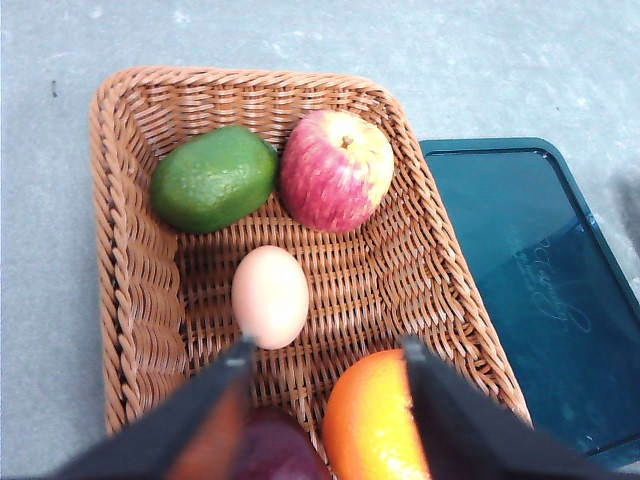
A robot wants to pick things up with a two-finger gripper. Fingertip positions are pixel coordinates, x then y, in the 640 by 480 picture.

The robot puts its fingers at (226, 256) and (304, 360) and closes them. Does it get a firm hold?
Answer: Yes

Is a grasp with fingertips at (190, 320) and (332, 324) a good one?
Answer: Yes

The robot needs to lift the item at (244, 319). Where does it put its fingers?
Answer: [[208, 301], [317, 309]]

